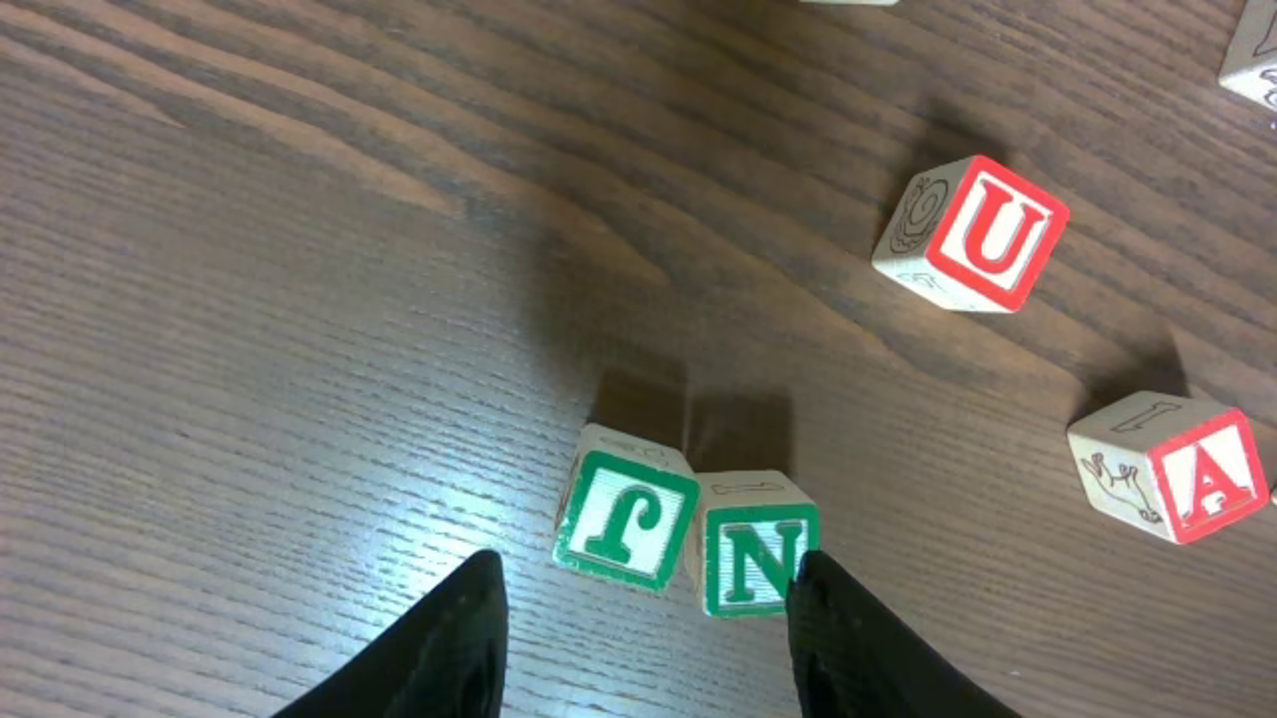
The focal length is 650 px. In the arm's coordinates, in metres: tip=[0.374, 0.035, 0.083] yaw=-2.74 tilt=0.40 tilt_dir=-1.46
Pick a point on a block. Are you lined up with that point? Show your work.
Block: pixel (1178, 469)
Where the gripper would land: (607, 481)
Error right in the picture ≈ 0.154 m
Error up in the picture ≈ -0.001 m
Picture right, in the arm's axes = (cos(yaw), sin(yaw)) = (cos(-2.74), sin(-2.74)) = (-0.920, -0.391)
Picture up, in the arm's axes = (-sin(yaw), cos(yaw)) = (0.391, -0.920)
Move = error right · picture right + error up · picture up = 0.154 · (-0.920, -0.391) + (-0.001) · (0.391, -0.920) = (-0.142, -0.059) m
Goal = tip + move = (0.374, 0.035) + (-0.142, -0.059) = (0.232, -0.024) m
Distance to move = √((-0.142)² + (-0.059)²) = 0.154 m
Lined up (within 0.02 m)? 0.154 ≥ 0.02, so no
